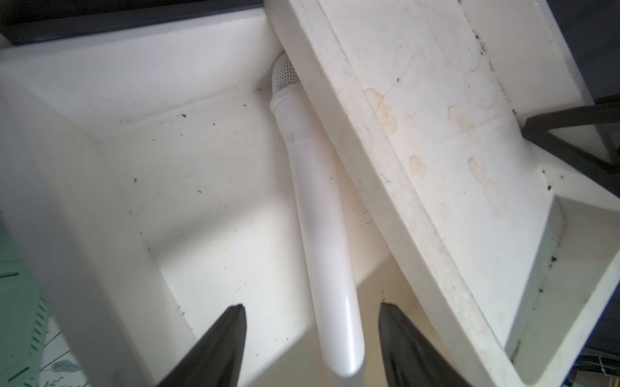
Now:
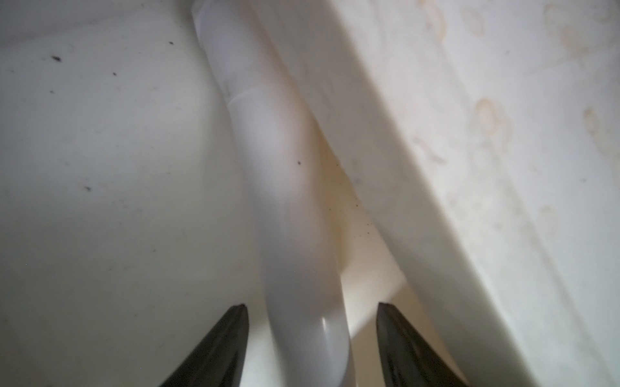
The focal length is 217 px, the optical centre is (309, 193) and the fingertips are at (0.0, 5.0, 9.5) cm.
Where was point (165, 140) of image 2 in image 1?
[245, 163]
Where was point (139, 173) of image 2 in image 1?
[229, 182]
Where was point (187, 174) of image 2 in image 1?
[257, 183]
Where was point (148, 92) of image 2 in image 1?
[236, 136]
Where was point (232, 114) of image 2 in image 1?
[289, 150]
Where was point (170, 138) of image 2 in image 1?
[247, 162]
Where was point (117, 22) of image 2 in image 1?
[222, 96]
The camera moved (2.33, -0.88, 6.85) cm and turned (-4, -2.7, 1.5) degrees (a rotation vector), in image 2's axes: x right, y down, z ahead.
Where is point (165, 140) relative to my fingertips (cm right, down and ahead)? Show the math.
In image 1: (245, 163)
Lens distortion: small
With the camera's turn undone = (245, 163) rotated by (4, 2.7, -1.5) degrees = (254, 149)
Disparity in x = 254 - 165 = 89 px
Pixels from centre = 254 - 309 = -55 px
Depth = (focal length * move right - pixels from centre * move ahead) / disparity = (217 * 2.33 - (-55) * 6.85) / 89 = (505.61 - (-376.75)) / 89 = 882.36 / 89 = 9.9 cm
Right of the camera = (x - centre x) * depth / focal length = (165 - 309) * 9.9 / 217 = -6.6 cm
Down from the camera = (y - centre y) * depth / focal length = (140 - 193) * 9.9 / 217 = -2.4 cm
From the fingertips = (right, down, depth) - fingertips = (-6.6, -2.4, 9.9) - (0.0, 5.0, 9.5) = (-6.6, -7.4, 0.4) cm
Between the fingers? no
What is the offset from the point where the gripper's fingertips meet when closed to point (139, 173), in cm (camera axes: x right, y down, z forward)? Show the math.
In image 1: (229, 182)
Lens distortion: small
With the camera's turn undone = (229, 182) rotated by (4, 2.7, -1.5) degrees = (240, 169)
Disparity in x = 240 - 139 = 101 px
Pixels from centre = 240 - 309 = -69 px
Depth = (focal length * move right - pixels from centre * move ahead) / disparity = (217 * 2.33 - (-69) * 6.85) / 101 = (505.61 - (-472.65)) / 101 = 978.26 / 101 = 9.7 cm
Right of the camera = (x - centre x) * depth / focal length = (139 - 309) * 9.7 / 217 = -7.6 cm
Down from the camera = (y - centre y) * depth / focal length = (173 - 193) * 9.7 / 217 = -0.9 cm
From the fingertips = (right, down, depth) - fingertips = (-7.6, -0.9, 9.7) - (0.0, 5.0, 9.5) = (-7.6, -5.9, 0.2) cm
Between the fingers? no
